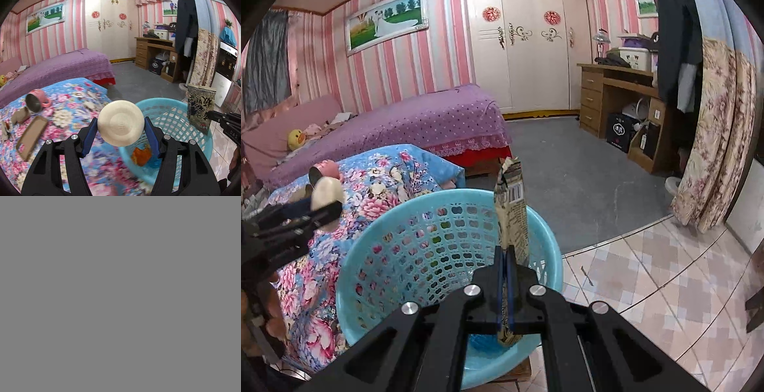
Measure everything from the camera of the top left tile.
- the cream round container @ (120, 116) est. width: 6 cm
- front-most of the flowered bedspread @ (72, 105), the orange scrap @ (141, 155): the flowered bedspread
